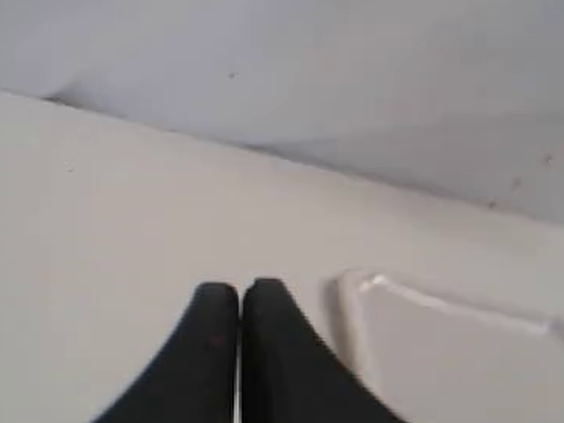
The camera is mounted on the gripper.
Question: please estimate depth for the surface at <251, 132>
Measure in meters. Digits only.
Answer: 0.667

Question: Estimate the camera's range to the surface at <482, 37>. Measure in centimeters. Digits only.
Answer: 63.1

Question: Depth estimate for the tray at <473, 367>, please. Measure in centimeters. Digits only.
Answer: 52.4

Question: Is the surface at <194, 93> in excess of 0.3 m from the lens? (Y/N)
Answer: Y

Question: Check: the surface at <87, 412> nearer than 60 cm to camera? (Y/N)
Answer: Y

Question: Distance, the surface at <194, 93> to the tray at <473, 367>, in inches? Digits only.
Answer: 12.0

